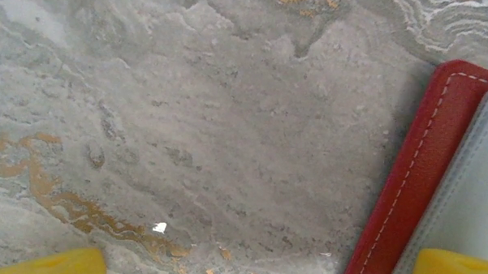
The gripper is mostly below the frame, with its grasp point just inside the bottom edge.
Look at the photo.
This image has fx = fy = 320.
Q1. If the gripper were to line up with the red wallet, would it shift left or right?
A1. Right.

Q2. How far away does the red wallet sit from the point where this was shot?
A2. ~8.5 cm.

